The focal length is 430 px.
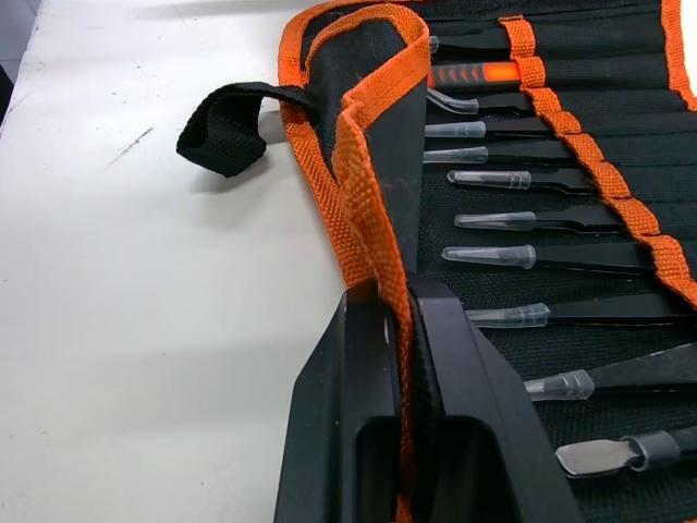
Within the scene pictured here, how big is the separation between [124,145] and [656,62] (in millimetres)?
205

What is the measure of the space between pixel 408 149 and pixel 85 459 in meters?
0.111

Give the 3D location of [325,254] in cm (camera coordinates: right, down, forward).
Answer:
(-0.7, -0.1, 12.1)

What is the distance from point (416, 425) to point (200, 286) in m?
0.072

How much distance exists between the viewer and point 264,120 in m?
0.149

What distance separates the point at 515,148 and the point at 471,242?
0.140ft

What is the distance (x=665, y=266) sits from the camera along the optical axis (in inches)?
4.58

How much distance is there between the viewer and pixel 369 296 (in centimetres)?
8.0

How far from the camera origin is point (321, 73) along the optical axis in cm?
14.8

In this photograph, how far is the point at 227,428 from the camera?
0.308 feet

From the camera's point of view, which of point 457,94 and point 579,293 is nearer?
point 579,293

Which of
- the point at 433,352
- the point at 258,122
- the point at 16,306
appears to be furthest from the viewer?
the point at 258,122

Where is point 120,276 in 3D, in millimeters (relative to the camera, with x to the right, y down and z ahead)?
(-62, 5, 115)

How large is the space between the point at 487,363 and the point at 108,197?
0.119 m

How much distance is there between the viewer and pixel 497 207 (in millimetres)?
130

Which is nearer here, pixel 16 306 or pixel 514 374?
pixel 514 374

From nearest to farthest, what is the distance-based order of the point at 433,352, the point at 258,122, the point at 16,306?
the point at 433,352, the point at 16,306, the point at 258,122

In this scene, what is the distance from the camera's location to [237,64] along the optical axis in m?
0.166

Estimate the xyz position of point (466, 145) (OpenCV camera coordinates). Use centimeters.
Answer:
(4.1, -3.8, 14.6)

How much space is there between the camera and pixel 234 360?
10.2cm

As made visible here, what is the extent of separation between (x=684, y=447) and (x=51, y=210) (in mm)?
174

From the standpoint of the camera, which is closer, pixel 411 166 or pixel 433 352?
pixel 433 352

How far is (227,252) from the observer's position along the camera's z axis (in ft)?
0.394
